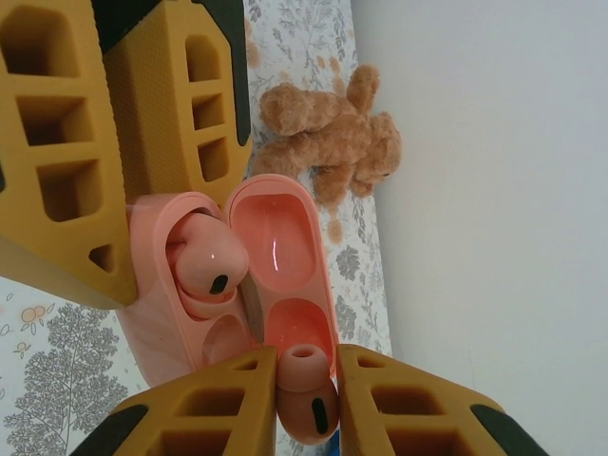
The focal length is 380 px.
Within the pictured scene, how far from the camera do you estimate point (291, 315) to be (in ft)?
0.314

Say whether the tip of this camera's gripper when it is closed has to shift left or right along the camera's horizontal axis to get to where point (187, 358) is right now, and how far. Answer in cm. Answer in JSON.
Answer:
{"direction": "left", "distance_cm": 2.7}

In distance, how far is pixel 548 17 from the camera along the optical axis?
0.544 m

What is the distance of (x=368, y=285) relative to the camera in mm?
658

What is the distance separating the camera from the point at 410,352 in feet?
2.316

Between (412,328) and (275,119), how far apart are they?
0.478m

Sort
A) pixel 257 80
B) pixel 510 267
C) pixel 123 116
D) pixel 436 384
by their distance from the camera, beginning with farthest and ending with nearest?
pixel 510 267 → pixel 257 80 → pixel 123 116 → pixel 436 384

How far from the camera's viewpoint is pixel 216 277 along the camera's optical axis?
3.05 inches

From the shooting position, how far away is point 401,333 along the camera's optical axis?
0.719 metres

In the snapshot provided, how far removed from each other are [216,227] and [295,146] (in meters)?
0.406

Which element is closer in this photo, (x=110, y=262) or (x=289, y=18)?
(x=110, y=262)

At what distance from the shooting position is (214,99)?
9.4 centimetres

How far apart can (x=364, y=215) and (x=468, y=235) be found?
17.9 cm

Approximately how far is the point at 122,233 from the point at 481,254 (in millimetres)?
632

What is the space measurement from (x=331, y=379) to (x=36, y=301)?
32.2 centimetres

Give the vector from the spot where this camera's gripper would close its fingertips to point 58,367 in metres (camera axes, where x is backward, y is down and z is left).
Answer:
(-0.222, 0.085, 0.211)

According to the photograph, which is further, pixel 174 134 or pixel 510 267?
pixel 510 267

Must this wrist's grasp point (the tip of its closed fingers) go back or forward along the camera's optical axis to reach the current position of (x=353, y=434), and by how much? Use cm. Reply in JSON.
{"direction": "back", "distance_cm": 3.2}

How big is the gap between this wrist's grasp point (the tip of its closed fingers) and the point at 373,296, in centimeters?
59.2

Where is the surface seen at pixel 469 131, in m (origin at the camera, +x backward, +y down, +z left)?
(-0.623, -0.160, -0.276)

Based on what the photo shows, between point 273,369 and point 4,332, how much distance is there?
0.320 metres

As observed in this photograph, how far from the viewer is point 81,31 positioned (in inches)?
2.44

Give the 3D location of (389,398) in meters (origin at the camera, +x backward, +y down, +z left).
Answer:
(-0.072, 0.033, -0.017)

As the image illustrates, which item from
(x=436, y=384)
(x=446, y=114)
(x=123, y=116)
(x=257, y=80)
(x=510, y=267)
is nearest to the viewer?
(x=436, y=384)

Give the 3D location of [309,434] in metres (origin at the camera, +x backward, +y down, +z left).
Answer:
(-0.085, 0.047, -0.001)

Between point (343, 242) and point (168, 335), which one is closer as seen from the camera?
point (168, 335)

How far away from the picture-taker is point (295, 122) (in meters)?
0.437
